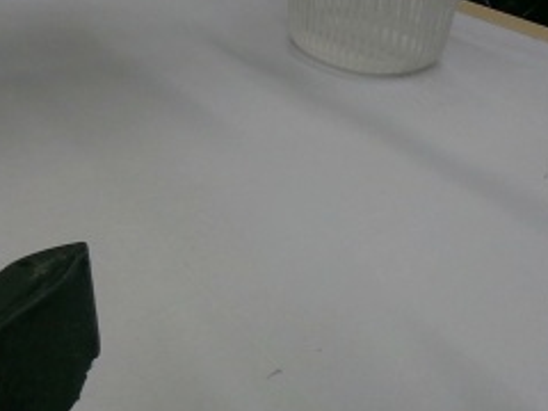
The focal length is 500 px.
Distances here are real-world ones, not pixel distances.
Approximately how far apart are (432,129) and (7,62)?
31.3cm

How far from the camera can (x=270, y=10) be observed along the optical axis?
479 millimetres

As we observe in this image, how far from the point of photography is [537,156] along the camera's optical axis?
28.4cm

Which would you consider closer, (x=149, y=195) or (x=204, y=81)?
(x=149, y=195)

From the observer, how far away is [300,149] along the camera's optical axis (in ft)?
0.953

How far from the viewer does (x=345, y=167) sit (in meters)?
0.275

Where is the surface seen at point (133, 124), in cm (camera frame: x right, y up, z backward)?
(-8.6, 5.0, -31.2)

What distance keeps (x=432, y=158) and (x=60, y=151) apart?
0.213 metres

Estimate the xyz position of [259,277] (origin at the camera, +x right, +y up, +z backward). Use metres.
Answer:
(-0.006, -0.031, -0.212)

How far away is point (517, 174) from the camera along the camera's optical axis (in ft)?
0.884

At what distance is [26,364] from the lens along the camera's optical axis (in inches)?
2.63

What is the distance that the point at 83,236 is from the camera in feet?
0.765

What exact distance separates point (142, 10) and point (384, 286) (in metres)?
0.387

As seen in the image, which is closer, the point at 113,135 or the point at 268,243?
the point at 268,243

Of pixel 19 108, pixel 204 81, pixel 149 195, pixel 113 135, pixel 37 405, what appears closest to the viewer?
pixel 37 405

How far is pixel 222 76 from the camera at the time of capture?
0.366 m

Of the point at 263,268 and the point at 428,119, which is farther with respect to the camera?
the point at 428,119

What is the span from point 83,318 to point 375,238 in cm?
16.9

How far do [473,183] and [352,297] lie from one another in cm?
10.9

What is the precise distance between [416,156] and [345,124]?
2.02 inches

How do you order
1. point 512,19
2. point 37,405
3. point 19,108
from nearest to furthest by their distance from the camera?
point 37,405 → point 19,108 → point 512,19

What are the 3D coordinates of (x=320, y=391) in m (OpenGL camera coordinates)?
(0.016, -0.065, -0.169)

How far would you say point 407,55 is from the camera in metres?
0.355
